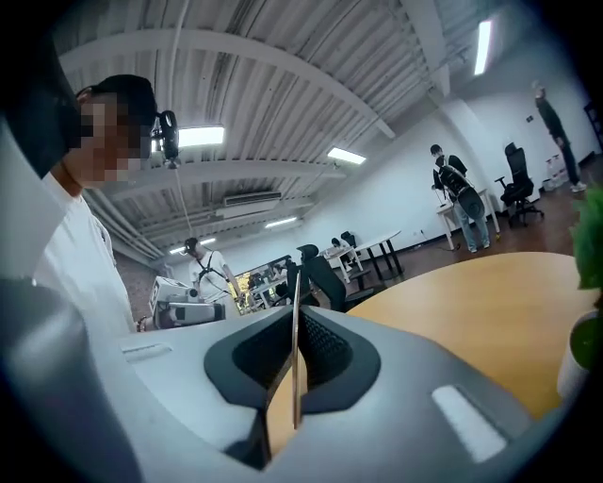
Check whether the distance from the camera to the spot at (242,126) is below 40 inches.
no
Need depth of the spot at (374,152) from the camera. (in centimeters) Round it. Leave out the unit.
328
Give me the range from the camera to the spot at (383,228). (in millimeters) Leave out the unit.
3716
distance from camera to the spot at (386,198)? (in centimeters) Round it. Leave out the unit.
344
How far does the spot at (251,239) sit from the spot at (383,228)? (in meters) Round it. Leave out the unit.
4.49
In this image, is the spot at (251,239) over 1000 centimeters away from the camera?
no
